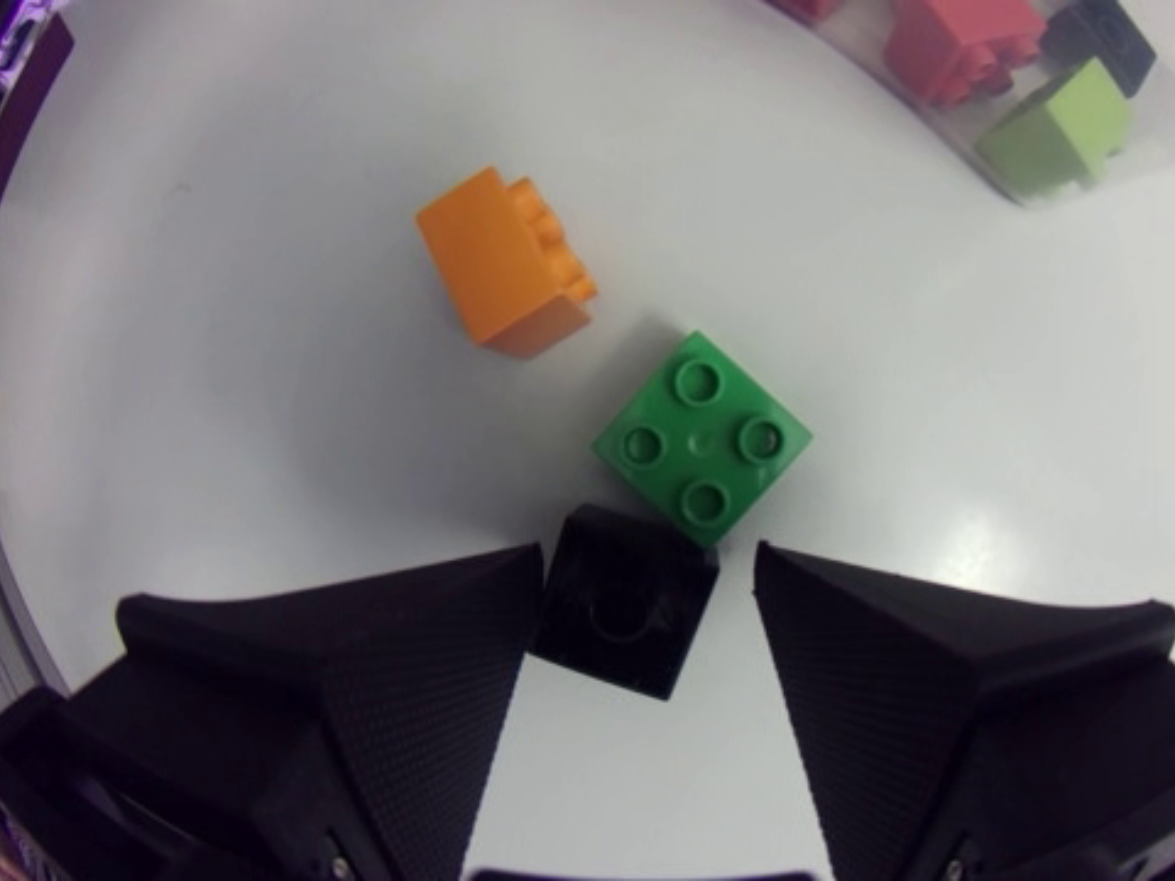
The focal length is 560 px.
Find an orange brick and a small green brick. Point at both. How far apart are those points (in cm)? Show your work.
Orange brick: at (512, 270), depth ≈ 9.8 cm
Small green brick: at (703, 441), depth ≈ 10.7 cm
Gap in the image plane ≈ 4.7 cm
Depth gap = 10.7 - 9.8 = 0.9 cm
Total distance = sqrt(gap in the image plane^2 + depth gap^2) = sqrt(4.7^2 + 0.9^2) = 4.8 cm
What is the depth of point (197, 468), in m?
0.14
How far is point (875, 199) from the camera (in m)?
0.12
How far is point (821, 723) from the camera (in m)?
0.08
